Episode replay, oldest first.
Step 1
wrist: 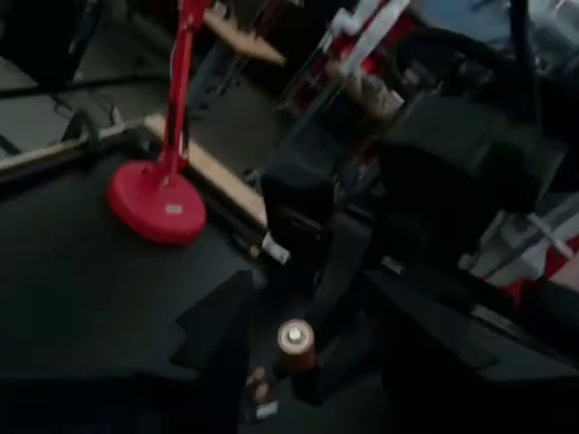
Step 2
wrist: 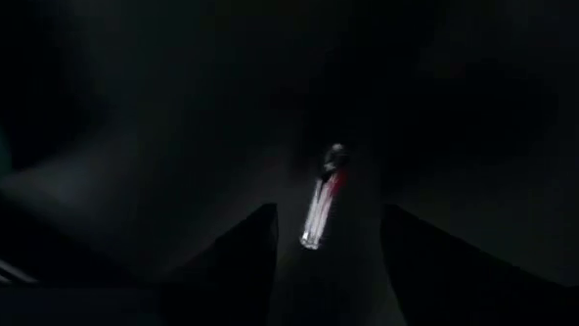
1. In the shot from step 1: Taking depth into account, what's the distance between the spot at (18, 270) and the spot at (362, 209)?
The 3D distance between the spot at (18, 270) and the spot at (362, 209) comes to 0.344 meters.
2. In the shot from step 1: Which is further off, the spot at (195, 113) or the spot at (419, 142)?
Seen from the camera, of the spot at (195, 113) and the spot at (419, 142) the further one is the spot at (195, 113).
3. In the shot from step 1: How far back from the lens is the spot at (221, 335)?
The spot at (221, 335) lies at roughly 0.067 meters from the camera.
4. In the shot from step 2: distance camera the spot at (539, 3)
From the look of it, the spot at (539, 3) is 0.084 meters from the camera.
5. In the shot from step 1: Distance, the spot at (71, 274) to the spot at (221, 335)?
The spot at (221, 335) lies at a distance from the spot at (71, 274) of about 0.402 meters.
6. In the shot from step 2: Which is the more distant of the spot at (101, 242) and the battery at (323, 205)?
For the spot at (101, 242) versus the battery at (323, 205), the deeper object is the spot at (101, 242).
